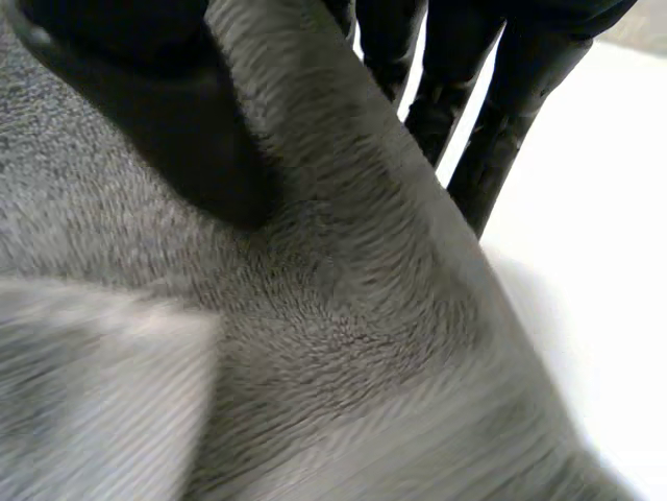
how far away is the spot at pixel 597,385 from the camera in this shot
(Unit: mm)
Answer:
The depth is 315 millimeters.
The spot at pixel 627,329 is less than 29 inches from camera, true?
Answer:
yes
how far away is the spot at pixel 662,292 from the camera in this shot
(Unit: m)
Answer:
Its depth is about 0.329 meters.
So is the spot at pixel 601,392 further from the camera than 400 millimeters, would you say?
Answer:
no
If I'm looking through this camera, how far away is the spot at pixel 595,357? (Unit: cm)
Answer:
The depth is 32.4 centimeters.
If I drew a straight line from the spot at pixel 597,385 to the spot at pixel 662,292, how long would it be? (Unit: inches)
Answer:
I'd say 3.7 inches.
